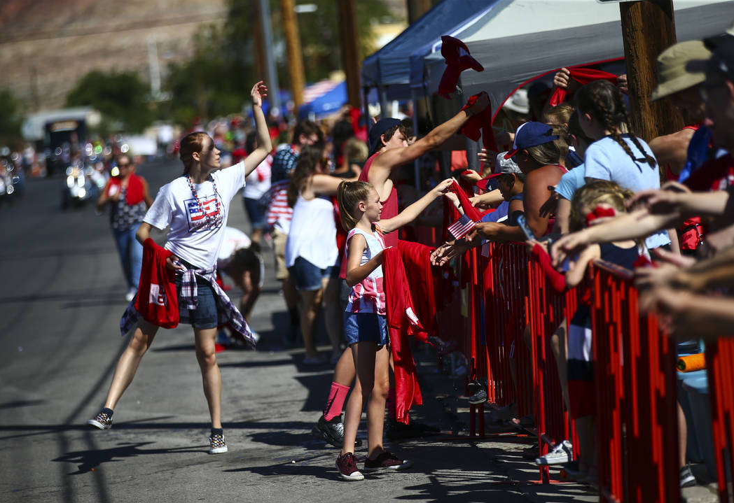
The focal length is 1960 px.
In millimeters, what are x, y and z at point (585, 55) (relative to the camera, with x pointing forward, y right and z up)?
(15906, 1780, 1595)

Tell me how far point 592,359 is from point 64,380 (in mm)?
11512

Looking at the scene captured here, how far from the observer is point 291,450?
42.9 feet

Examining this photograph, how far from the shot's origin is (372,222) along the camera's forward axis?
11.5 meters

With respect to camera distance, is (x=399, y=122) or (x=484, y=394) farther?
(x=399, y=122)

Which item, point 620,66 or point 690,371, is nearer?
point 690,371

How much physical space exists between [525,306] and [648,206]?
11.4ft

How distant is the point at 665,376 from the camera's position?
7.09 meters

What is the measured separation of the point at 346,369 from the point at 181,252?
65.1 inches

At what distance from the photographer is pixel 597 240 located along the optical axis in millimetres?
7340

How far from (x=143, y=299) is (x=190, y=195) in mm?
769

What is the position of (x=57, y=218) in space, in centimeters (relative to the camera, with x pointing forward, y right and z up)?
(5969, -946, 100)

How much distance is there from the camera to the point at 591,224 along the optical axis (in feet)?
26.0

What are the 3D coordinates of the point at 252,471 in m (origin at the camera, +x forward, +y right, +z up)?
(12.12, -0.71, -1.37)

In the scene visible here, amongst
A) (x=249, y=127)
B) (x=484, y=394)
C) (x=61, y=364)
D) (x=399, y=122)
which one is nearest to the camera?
(x=484, y=394)

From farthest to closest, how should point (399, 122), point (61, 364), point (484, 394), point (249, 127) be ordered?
point (249, 127) → point (61, 364) → point (399, 122) → point (484, 394)

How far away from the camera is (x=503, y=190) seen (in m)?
12.0

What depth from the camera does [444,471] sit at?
11203mm

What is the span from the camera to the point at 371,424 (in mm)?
11172

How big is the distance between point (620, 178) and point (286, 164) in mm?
11239

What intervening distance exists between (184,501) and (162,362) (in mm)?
9272

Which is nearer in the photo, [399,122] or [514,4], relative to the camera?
[399,122]

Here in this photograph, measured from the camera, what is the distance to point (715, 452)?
655 cm
